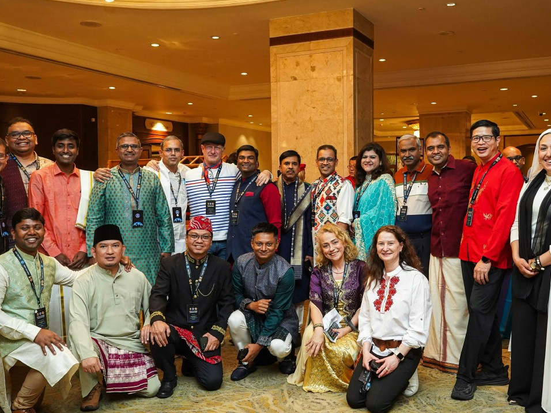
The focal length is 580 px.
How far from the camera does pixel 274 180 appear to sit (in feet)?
16.4

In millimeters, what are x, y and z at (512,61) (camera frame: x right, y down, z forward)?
(4160, -2550, 10102)

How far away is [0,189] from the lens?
376 centimetres

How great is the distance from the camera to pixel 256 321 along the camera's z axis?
4186 mm

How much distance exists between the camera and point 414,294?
3465 millimetres

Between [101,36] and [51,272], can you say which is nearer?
[51,272]

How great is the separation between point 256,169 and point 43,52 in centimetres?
556

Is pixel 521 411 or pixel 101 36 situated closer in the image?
pixel 521 411

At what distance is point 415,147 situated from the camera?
4.35 m

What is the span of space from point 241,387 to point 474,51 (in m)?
7.48

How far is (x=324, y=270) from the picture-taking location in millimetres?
3945

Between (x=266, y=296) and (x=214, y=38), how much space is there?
5.49 metres

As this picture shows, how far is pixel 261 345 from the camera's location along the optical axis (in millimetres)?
4040

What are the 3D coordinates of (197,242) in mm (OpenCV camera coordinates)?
(-535, 251, 3966)

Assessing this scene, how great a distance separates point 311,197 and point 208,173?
873 mm

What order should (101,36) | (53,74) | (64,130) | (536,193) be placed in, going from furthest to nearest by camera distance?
(53,74) → (101,36) → (64,130) → (536,193)

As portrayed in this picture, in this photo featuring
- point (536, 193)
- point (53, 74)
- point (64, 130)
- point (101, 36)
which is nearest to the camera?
point (536, 193)

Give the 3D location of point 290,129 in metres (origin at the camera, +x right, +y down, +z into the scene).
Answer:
(0.20, -0.97, 7.30)

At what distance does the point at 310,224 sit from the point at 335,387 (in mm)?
1505

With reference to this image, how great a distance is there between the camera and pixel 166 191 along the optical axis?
183 inches

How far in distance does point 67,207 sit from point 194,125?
13459 mm

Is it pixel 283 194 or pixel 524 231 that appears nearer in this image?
pixel 524 231

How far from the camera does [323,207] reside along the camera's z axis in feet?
15.1
